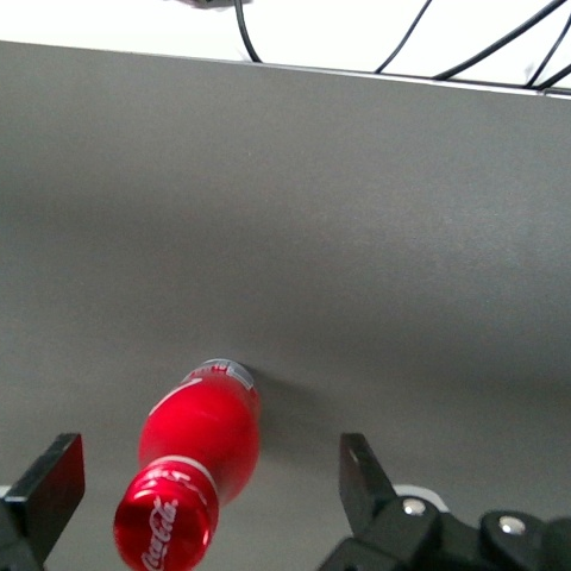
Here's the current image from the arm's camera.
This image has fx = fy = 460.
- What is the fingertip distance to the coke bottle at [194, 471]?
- 0.7 in
